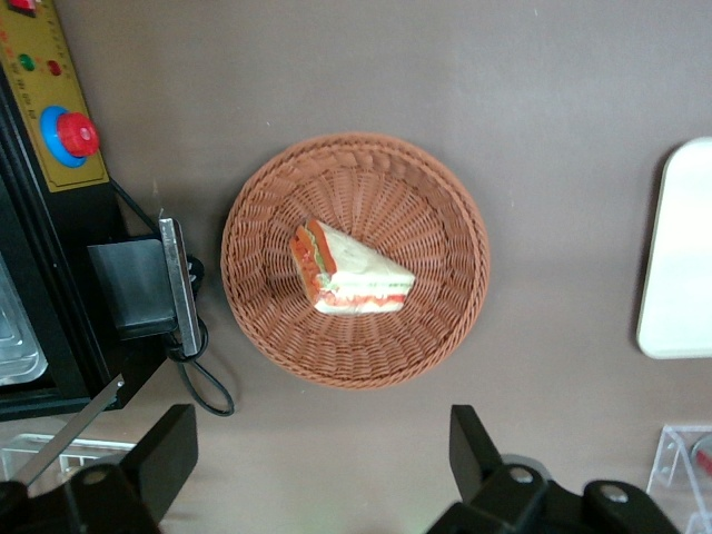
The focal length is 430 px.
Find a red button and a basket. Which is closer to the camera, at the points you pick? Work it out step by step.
Red button: at (69, 136), depth: about 41.3 cm
Basket: at (445, 223), depth: about 49.1 cm
Depths: 41.3 < 49.1
Answer: red button
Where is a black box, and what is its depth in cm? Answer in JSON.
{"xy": [139, 287], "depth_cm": 47.9}
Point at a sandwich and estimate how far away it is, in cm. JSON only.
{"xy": [350, 273], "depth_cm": 40.5}
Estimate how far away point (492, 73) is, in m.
0.460
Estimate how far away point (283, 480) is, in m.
0.634
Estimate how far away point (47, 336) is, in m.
0.400
